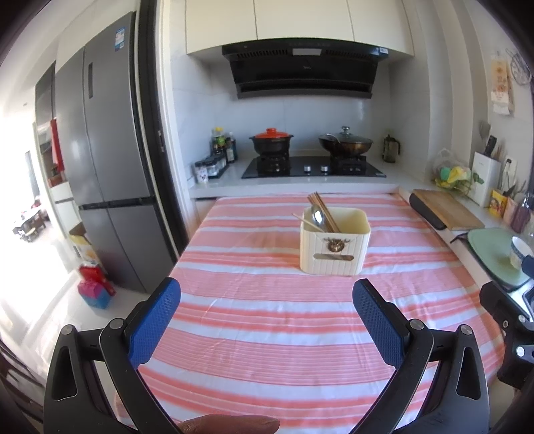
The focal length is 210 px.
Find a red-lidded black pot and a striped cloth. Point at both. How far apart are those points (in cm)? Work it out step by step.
Red-lidded black pot: pixel (271, 142), depth ≈ 104.0 cm
Striped cloth: pixel (260, 336), depth ≈ 35.3 cm
Difference across the image ≈ 64.0 cm
Depth difference = 104.0 − 35.3 = 68.7 cm
Distance = √(difference across the image² + depth difference²) = √(64.0² + 68.7²) = 93.9 cm
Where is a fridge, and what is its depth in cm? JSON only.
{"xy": [106, 163], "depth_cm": 84.9}
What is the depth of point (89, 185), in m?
0.927
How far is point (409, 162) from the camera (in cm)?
100.7
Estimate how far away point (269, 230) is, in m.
0.673
